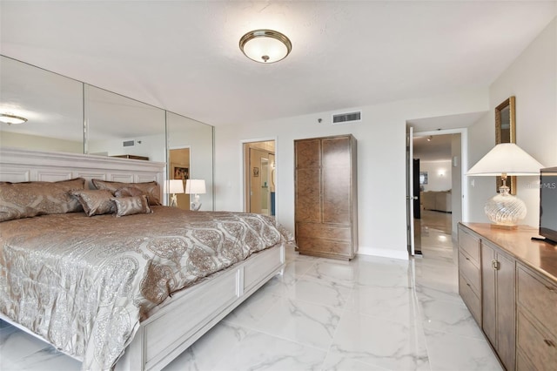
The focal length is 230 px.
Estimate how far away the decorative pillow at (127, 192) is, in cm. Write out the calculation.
Edge pixels: (114, 194), (144, 193)
Actual size ≈ 39.3 cm
Apparent size = √((144 - 114)² + (194 - 193)²) = 30 px
Depth = focal length · actual size / apparent size = 230 · 39.3 / 30 = 301.3 cm
